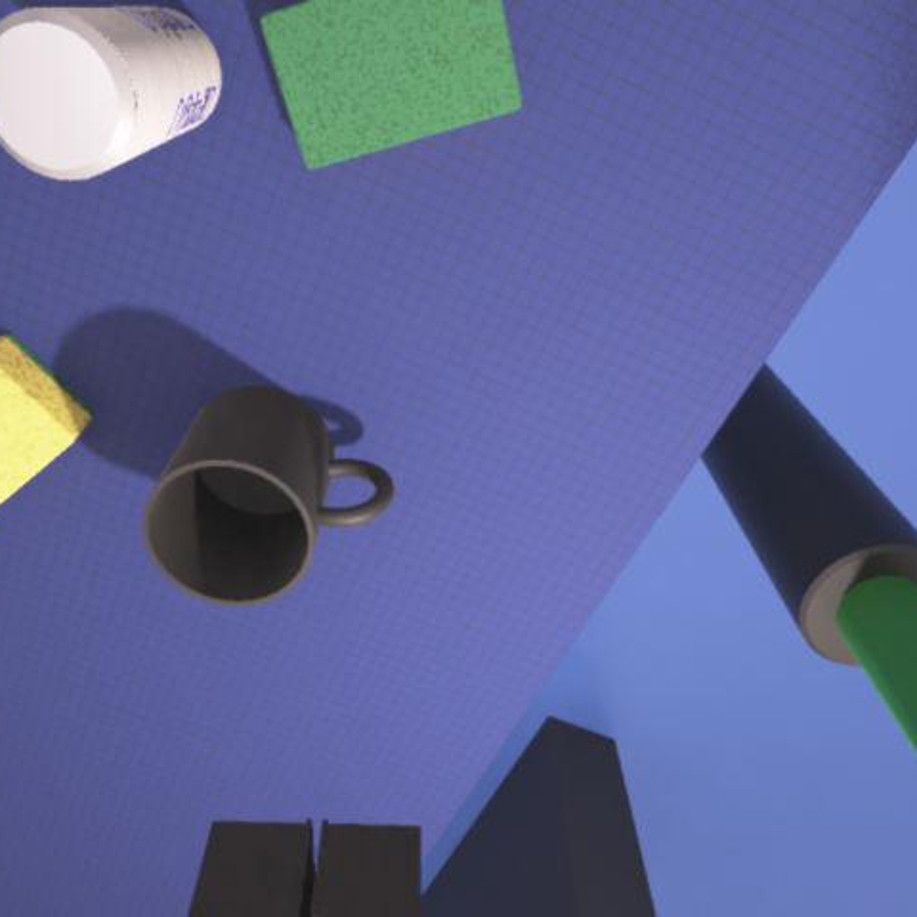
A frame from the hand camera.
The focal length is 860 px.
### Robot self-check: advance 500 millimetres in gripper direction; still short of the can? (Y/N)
N.

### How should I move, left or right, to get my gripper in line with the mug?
Left.

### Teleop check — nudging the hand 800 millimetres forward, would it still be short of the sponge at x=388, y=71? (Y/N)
N.

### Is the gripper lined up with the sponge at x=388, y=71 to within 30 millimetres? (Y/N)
N.

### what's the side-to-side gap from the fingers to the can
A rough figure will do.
Left 96 millimetres.

